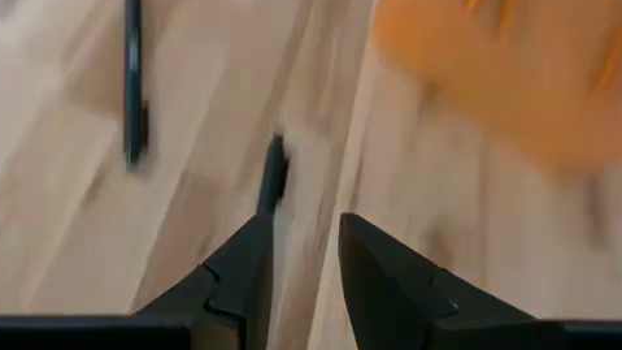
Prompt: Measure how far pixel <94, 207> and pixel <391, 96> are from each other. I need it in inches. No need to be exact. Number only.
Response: 8

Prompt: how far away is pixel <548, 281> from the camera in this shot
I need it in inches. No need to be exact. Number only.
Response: 10

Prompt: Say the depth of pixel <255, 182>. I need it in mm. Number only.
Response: 239

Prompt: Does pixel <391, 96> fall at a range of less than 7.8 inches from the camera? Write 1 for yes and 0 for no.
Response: 0

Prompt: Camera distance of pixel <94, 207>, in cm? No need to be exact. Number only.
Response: 21

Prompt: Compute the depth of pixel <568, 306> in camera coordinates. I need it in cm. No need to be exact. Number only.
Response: 26

